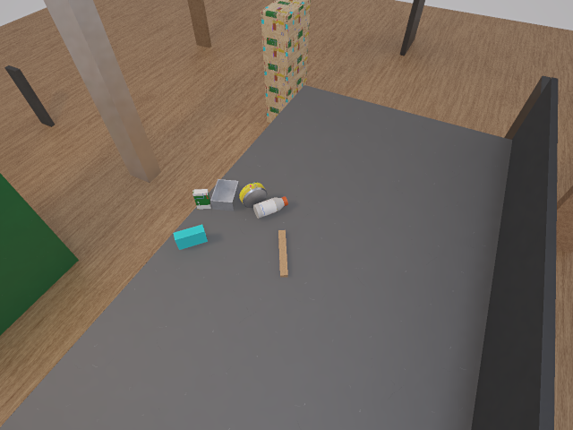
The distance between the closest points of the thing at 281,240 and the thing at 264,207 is 7 centimetres.
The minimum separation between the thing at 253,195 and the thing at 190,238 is 14 centimetres.
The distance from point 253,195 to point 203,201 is 16 centimetres.
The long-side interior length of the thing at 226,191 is 9 centimetres.
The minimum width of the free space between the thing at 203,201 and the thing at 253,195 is 10 centimetres.
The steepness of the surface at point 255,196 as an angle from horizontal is 90°.
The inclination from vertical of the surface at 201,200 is 0°.
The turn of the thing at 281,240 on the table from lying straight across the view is 87°.
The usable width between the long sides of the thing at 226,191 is 7 centimetres.
